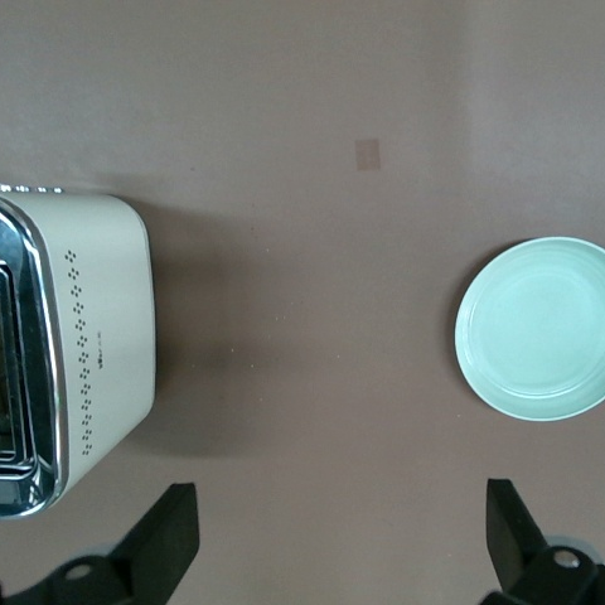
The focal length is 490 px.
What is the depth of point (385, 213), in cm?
50.2
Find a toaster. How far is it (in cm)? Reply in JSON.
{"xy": [62, 333], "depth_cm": 35.2}
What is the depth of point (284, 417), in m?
0.548
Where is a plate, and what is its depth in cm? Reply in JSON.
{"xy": [550, 322], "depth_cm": 52.1}
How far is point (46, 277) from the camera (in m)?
0.335
